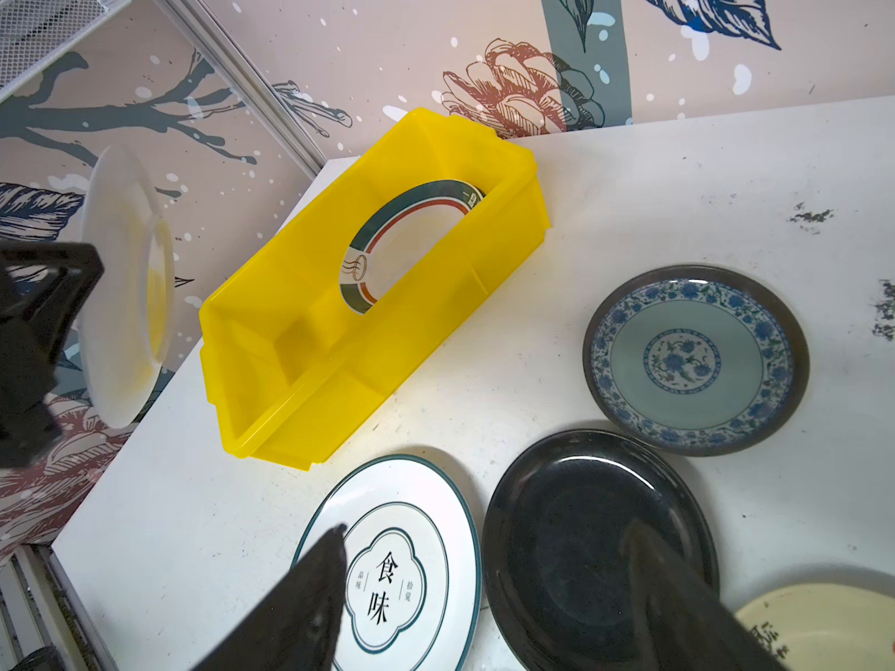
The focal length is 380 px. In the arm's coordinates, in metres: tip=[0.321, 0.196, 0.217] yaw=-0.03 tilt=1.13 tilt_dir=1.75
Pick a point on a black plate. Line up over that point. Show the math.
Black plate: at (589, 481)
Spot straight below the gripper: (609, 593)
Error right in the image ~ -0.002 m
Error up in the image ~ 0.065 m
Image right, in the arm's axes = (cos(yaw), sin(yaw)) = (cos(-0.03), sin(-0.03)) = (1.000, -0.030)
Image up, in the arm's axes = (-sin(yaw), cos(yaw)) = (0.030, 1.000)
Move = error right * image right + error up * image up = -0.002 * (1.000, -0.030) + 0.065 * (0.030, 1.000) = (0.000, 0.065) m
Target = tip + move = (0.321, 0.196) + (0.000, 0.065) = (0.321, 0.261) m
Length of the move = sqrt(0.000**2 + 0.065**2) = 0.065 m
Lined up to begin with (within 0.02 m)? 0.065 >= 0.02, so no
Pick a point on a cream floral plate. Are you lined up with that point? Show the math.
Cream floral plate: at (832, 627)
Spot straight below the gripper: (609, 593)
Error right in the image ~ 0.114 m
Error up in the image ~ -0.016 m
Image right, in the arm's axes = (cos(yaw), sin(yaw)) = (cos(-0.03), sin(-0.03)) = (1.000, -0.030)
Image up, in the arm's axes = (-sin(yaw), cos(yaw)) = (0.030, 1.000)
Move = error right * image right + error up * image up = 0.114 * (1.000, -0.030) + (-0.016) * (0.030, 1.000) = (0.114, -0.019) m
Target = tip + move = (0.321, 0.196) + (0.114, -0.019) = (0.435, 0.177) m
Length of the move = sqrt(0.114**2 + (-0.019)**2) = 0.116 m
Lined up (within 0.02 m)? 0.116 >= 0.02, so no
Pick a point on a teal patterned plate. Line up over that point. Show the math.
Teal patterned plate: at (693, 341)
Spot straight below the gripper: (609, 593)
Error right in the image ~ 0.094 m
Error up in the image ~ 0.158 m
Image right, in the arm's axes = (cos(yaw), sin(yaw)) = (cos(-0.03), sin(-0.03)) = (1.000, -0.030)
Image up, in the arm's axes = (-sin(yaw), cos(yaw)) = (0.030, 1.000)
Move = error right * image right + error up * image up = 0.094 * (1.000, -0.030) + 0.158 * (0.030, 1.000) = (0.099, 0.155) m
Target = tip + move = (0.321, 0.196) + (0.099, 0.155) = (0.420, 0.351) m
Length of the move = sqrt(0.099**2 + 0.155**2) = 0.184 m
Lined up to begin with (within 0.02 m)? 0.184 >= 0.02, so no
